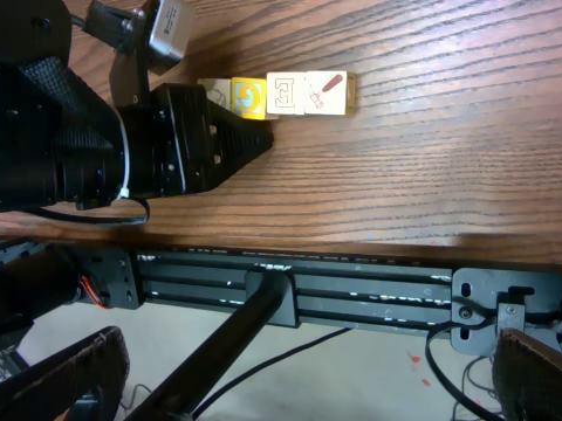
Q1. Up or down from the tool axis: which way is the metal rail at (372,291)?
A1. down

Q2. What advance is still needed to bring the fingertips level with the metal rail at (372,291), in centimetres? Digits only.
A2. 18.0

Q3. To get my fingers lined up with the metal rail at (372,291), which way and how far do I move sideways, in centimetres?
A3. 5.1 to the right

